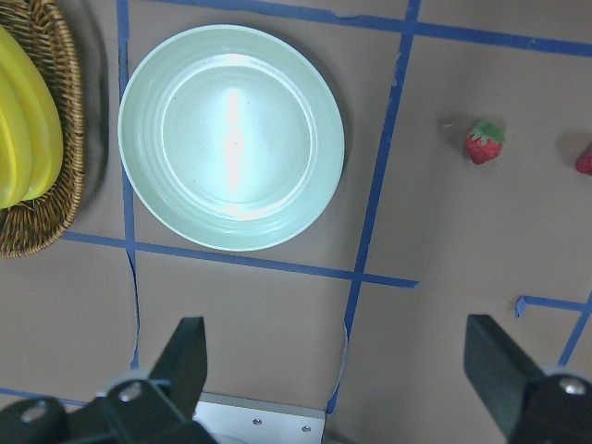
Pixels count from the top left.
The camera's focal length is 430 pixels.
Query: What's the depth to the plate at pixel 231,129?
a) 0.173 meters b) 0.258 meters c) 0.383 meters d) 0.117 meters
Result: c
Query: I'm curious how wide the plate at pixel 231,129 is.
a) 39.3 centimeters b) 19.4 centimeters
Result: b
